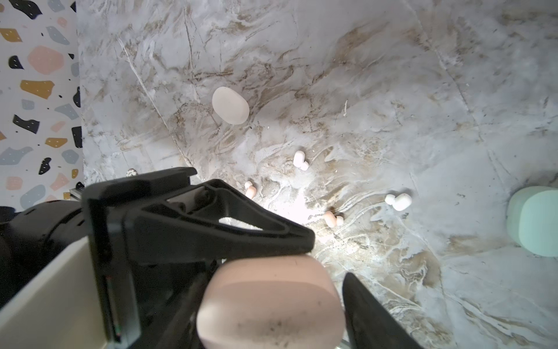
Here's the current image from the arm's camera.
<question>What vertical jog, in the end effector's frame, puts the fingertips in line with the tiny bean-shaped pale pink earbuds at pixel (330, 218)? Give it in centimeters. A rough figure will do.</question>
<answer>down by 8</answer>
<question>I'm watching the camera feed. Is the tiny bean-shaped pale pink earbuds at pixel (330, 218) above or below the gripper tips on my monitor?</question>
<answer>above</answer>
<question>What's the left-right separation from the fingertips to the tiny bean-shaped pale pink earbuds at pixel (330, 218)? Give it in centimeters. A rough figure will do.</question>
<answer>right by 8</answer>
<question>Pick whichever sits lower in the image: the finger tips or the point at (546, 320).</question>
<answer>the point at (546, 320)</answer>
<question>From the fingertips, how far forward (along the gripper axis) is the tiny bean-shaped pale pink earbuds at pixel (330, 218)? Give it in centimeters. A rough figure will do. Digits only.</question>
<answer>15</answer>
